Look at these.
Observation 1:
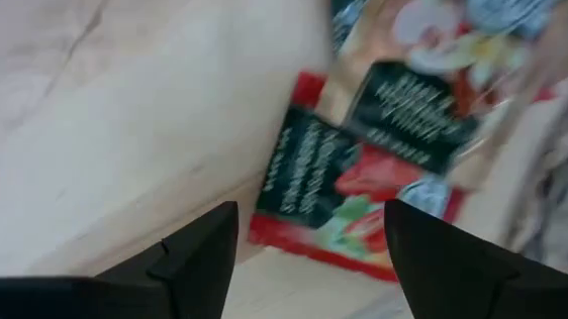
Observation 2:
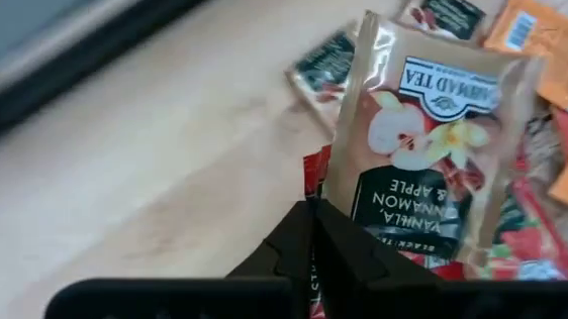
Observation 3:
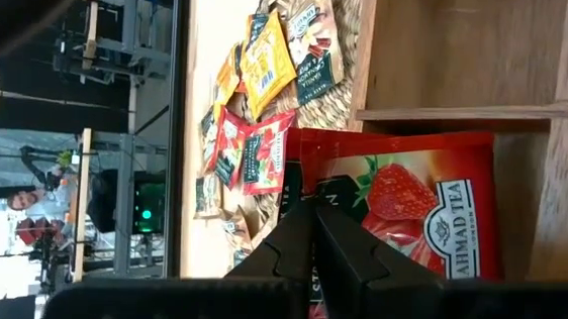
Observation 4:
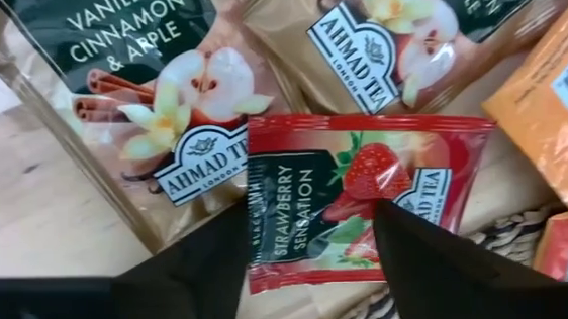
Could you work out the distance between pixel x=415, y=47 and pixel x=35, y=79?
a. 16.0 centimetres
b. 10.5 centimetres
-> b
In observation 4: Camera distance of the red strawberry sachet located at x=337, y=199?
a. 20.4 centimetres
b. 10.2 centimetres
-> b
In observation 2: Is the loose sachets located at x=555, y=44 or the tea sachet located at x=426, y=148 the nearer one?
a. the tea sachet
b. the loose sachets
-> a
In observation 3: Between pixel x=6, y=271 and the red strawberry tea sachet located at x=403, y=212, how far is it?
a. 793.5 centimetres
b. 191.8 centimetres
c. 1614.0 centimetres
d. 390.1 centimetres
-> d
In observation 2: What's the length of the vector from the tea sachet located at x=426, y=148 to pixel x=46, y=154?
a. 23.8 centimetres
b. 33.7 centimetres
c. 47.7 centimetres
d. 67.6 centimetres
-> a
